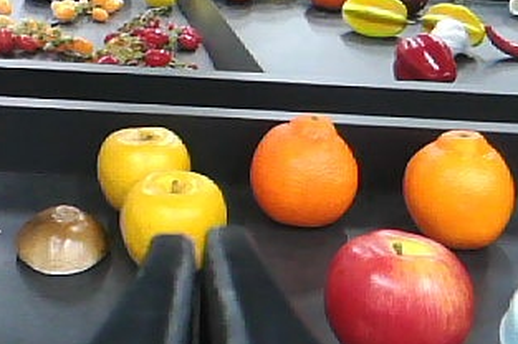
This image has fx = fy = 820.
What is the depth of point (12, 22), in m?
1.15
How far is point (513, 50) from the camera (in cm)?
120.6
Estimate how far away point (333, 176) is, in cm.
68.4
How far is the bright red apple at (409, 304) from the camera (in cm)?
49.7
